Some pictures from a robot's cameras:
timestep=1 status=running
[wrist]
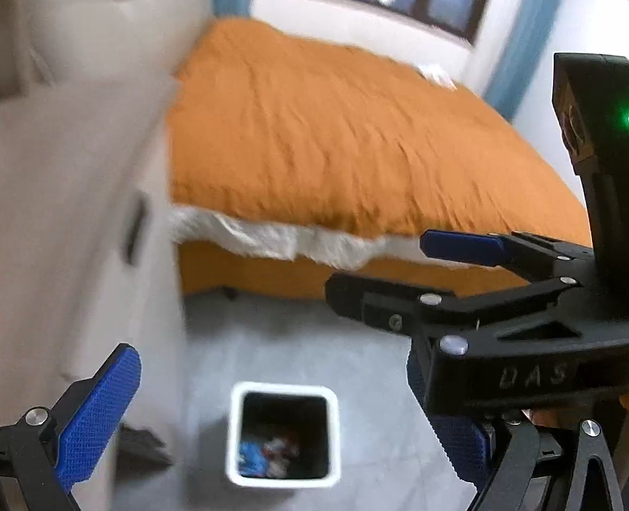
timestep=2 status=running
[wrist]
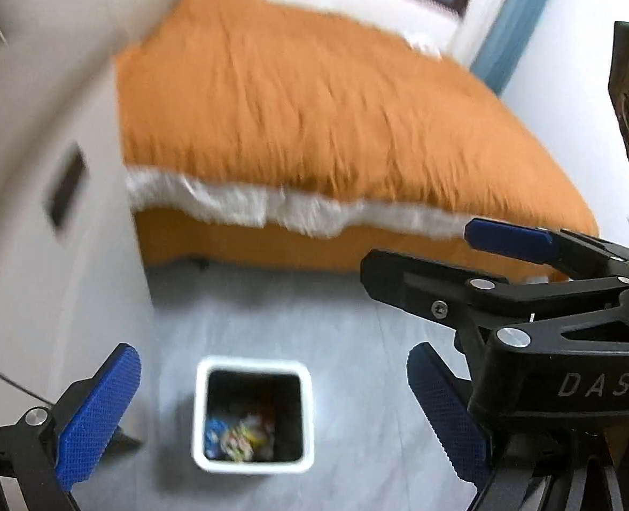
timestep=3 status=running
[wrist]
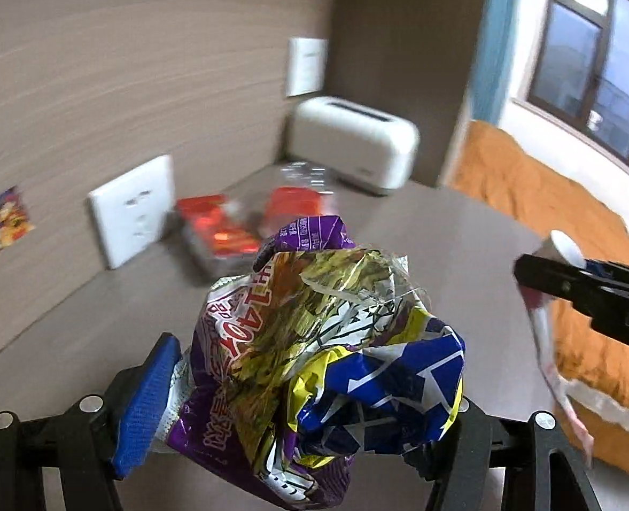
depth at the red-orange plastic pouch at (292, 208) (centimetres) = 31.5
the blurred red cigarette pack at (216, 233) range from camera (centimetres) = 27.4
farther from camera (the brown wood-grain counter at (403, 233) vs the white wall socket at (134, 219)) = brown wood-grain counter
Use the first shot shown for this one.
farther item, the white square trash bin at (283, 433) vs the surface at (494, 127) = surface at (494, 127)
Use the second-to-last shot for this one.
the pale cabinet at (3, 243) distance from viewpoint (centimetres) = 12.3
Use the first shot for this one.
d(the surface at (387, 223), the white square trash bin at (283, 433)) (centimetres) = 58.1
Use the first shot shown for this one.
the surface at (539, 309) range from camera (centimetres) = 8.6
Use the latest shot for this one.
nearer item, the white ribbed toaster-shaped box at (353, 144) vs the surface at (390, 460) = surface at (390, 460)
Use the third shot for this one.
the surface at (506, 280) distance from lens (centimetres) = 35.8
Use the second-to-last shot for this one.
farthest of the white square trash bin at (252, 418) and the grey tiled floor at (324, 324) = grey tiled floor
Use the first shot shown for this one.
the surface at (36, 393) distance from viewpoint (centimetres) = 9.0
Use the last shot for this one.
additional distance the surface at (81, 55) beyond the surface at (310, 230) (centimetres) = 4.5
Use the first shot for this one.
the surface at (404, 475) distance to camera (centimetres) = 79.1
